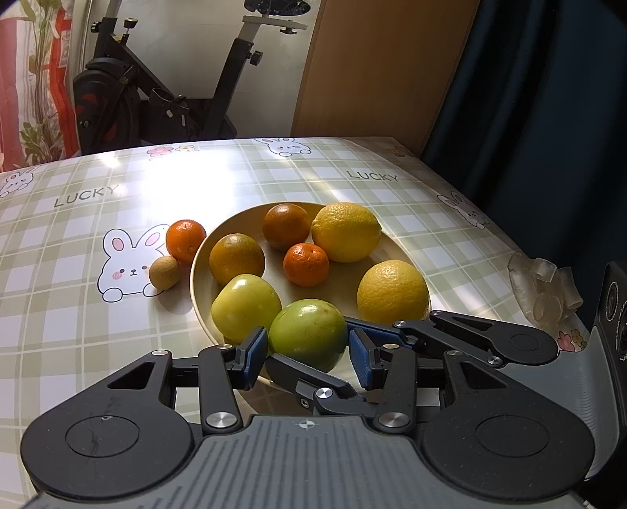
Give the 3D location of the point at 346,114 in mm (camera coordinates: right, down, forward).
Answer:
(85, -330, 582)

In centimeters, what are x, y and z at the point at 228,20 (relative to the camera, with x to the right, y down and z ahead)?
(-32.0, -98.6, 84.7)

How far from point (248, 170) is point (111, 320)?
10.17 inches

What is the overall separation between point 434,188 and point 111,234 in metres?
0.468

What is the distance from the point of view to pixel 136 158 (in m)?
0.349

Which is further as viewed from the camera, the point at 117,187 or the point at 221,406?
the point at 117,187

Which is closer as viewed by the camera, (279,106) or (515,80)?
(515,80)

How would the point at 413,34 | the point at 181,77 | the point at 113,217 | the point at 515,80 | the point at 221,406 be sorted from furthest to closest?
1. the point at 181,77
2. the point at 413,34
3. the point at 515,80
4. the point at 113,217
5. the point at 221,406

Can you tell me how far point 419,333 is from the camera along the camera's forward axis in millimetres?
151

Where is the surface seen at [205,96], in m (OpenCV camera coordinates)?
(-0.452, -0.750, 1.096)

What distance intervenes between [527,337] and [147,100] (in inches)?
47.38

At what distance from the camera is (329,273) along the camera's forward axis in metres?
0.261

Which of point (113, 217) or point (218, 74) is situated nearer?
point (113, 217)

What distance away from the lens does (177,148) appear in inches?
15.24

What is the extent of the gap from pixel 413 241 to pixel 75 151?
119.9 centimetres

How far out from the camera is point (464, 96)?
48.3cm

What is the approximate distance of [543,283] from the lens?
0.279 metres

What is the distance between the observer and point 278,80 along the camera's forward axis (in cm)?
108.8

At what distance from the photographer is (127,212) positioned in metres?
0.270

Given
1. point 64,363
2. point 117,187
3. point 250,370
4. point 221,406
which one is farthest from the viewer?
point 117,187

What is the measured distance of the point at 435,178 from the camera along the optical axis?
0.488 meters

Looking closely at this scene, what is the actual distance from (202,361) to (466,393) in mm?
84

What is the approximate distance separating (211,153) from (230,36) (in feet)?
3.106
